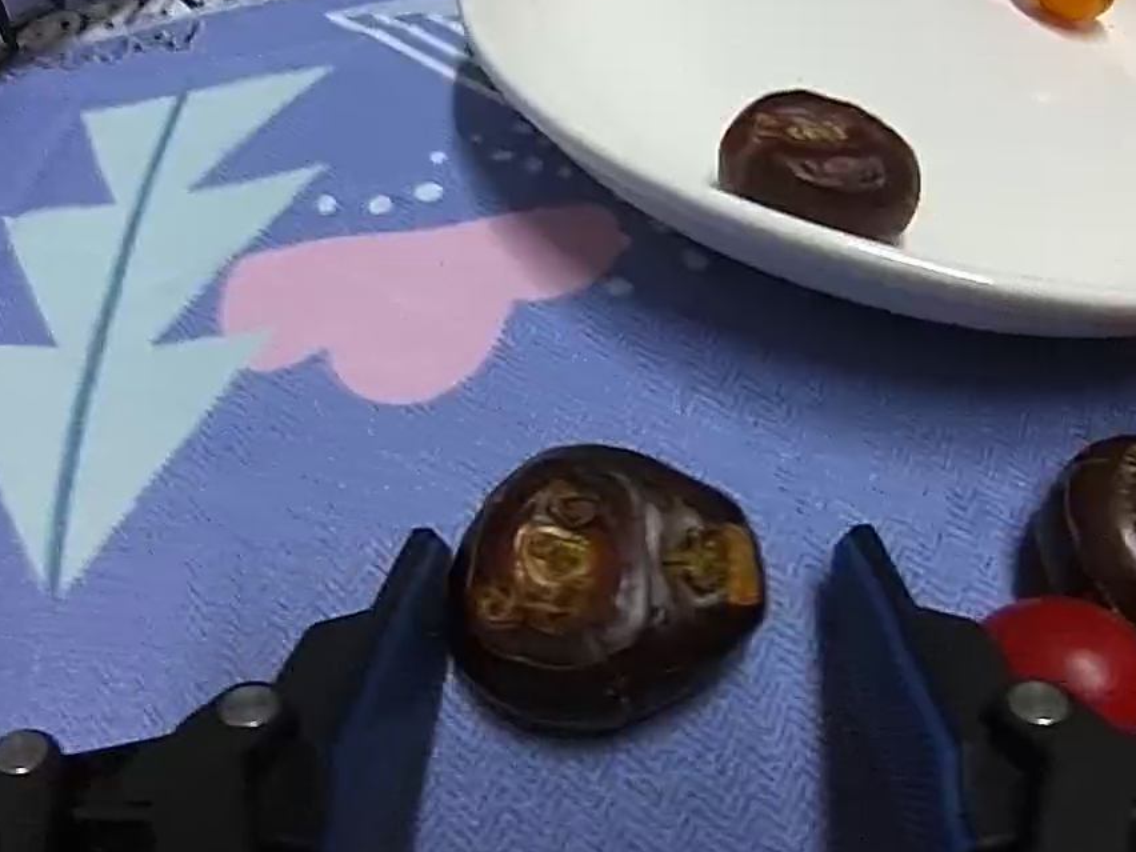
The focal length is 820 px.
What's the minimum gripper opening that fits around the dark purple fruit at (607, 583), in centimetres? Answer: Best guess: 4.3 centimetres.
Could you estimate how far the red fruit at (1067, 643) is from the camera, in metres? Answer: Looks like 0.096 metres.
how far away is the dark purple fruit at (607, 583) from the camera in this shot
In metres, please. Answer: It's about 0.104 metres away.
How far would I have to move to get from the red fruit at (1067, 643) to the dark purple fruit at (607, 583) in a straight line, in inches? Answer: Estimated: 2.5 inches.
